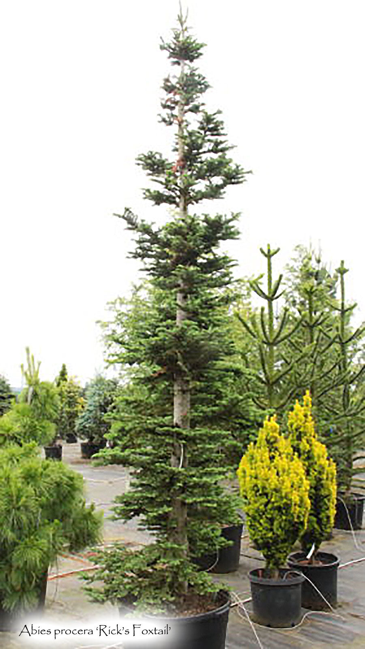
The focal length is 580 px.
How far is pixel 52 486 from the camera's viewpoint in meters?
5.03

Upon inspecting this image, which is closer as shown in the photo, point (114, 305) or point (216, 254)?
point (216, 254)

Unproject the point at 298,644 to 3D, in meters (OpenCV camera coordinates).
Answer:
(0.99, 2.73, 4.93)

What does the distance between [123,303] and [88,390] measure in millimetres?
6478

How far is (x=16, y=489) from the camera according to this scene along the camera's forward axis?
4656mm

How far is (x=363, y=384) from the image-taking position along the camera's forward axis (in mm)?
10227

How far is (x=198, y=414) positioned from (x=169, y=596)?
1.41m

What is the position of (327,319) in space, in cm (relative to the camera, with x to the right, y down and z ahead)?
(242, -9, 965)

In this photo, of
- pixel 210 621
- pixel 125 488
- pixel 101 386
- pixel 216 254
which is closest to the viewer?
pixel 210 621

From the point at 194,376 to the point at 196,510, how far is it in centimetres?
112

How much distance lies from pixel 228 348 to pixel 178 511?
4.55 ft

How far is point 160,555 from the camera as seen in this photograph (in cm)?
449

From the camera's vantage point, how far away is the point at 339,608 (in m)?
5.89

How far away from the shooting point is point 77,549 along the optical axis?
524 centimetres

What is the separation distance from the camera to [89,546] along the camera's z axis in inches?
210

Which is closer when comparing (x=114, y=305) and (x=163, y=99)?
(x=163, y=99)

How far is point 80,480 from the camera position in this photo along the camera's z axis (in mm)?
5312

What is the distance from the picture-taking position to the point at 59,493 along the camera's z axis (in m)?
5.15

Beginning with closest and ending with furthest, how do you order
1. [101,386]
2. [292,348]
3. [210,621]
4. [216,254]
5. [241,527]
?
[210,621], [216,254], [241,527], [292,348], [101,386]

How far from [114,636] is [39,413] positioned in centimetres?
212

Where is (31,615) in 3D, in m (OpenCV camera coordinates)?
(-1.31, 2.53, 5.02)

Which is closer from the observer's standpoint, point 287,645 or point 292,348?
point 287,645

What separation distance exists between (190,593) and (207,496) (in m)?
0.77
